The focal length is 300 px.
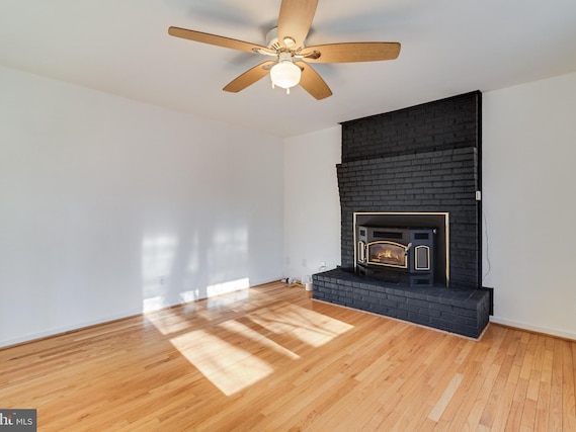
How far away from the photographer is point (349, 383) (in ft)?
7.09

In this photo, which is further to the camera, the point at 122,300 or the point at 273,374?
the point at 122,300

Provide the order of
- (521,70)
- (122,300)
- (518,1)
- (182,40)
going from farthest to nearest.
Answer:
(122,300) → (521,70) → (182,40) → (518,1)

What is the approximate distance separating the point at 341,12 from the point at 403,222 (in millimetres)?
2605

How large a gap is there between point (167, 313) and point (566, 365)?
12.8ft

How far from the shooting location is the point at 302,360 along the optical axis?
249 cm

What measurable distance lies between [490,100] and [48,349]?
16.6ft

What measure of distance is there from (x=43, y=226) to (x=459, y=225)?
171 inches

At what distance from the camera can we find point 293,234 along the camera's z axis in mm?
5199

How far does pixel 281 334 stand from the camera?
2997 millimetres

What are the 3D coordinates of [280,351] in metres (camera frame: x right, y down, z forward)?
(-0.06, 1.20, 2.65)

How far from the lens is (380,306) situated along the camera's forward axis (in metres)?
3.48

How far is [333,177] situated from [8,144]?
3.78 metres

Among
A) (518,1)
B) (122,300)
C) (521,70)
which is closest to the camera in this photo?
(518,1)

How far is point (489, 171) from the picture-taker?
10.7ft

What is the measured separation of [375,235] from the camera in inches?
151

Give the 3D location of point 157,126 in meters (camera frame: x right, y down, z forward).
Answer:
(-1.60, -1.10, 3.69)

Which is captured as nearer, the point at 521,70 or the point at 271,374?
the point at 271,374

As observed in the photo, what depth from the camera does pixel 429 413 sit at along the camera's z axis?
1.85m

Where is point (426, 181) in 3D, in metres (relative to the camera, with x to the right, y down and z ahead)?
(1.68, -0.42, 3.59)

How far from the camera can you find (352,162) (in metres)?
4.21

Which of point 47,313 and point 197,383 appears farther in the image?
point 47,313

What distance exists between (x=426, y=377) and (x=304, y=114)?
10.6ft
